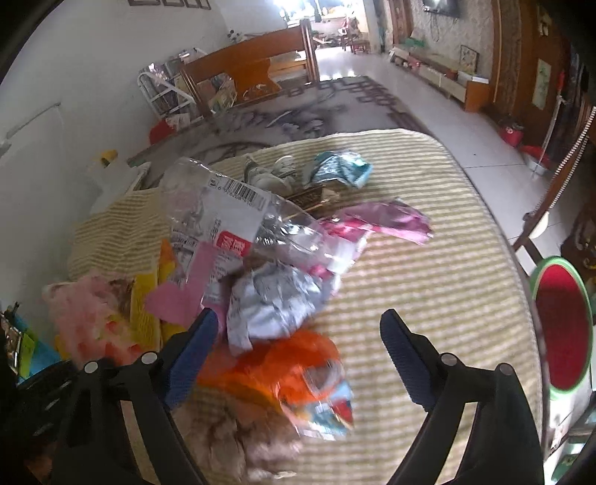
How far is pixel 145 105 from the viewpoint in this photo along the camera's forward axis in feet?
2.43

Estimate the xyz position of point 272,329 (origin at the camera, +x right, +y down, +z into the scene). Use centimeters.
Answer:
(-1.8, 5.3, 15.0)

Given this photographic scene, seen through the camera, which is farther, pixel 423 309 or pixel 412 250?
pixel 412 250

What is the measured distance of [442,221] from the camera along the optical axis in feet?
0.72

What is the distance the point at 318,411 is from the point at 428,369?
0.333 ft

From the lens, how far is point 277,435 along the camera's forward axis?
0.408 ft

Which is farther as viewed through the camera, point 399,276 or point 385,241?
point 385,241

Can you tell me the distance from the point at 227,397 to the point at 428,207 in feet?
0.90

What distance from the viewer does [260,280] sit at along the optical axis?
162 mm

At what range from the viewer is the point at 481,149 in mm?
1225

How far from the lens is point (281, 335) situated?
5.97 inches

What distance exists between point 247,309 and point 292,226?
7.1 cm

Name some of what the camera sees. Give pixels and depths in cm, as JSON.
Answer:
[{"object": "orange wrapper", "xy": [283, 366], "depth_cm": 13.7}]

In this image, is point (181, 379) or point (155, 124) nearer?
point (181, 379)

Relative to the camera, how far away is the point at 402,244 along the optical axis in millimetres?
218

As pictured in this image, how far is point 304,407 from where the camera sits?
0.420 feet

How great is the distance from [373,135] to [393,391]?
0.35 metres

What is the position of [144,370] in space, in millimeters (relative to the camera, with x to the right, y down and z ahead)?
(-54, 41, 59)
